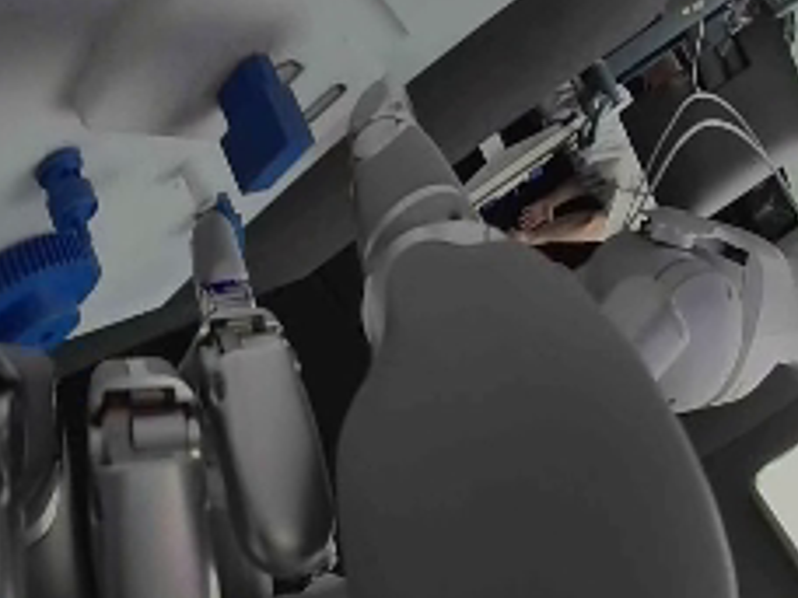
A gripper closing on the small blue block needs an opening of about 2.1 centimeters.
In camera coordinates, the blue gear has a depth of 13.1 centimeters.
